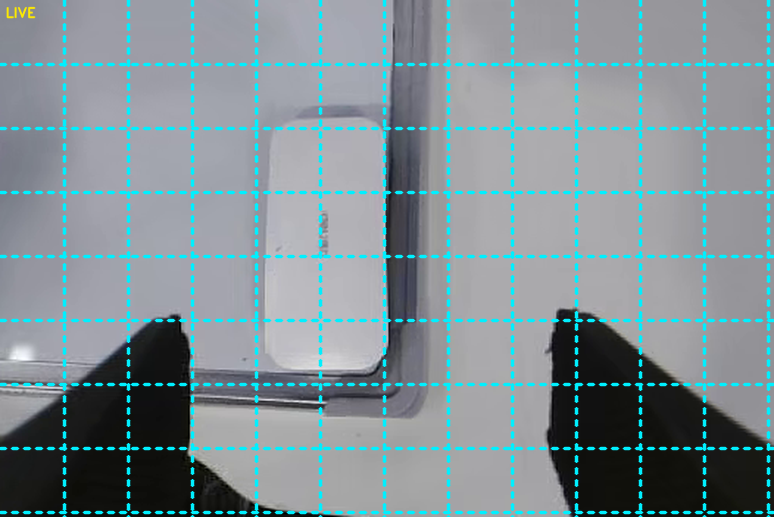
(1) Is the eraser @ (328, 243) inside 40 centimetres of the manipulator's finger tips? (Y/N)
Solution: Y
